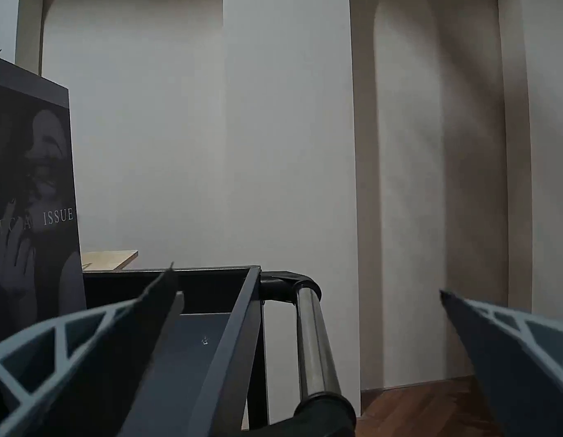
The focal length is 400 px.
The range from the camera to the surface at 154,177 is 5.5 ft.
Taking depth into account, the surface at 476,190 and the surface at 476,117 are 1.1 ft apart.
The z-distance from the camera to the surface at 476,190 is 5.8 ft.
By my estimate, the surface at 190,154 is 5.5 ft from the camera.
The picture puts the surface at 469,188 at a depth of 5.8 ft.
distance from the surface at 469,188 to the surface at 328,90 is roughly 2.7 ft
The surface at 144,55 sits 5.3 ft from the camera.
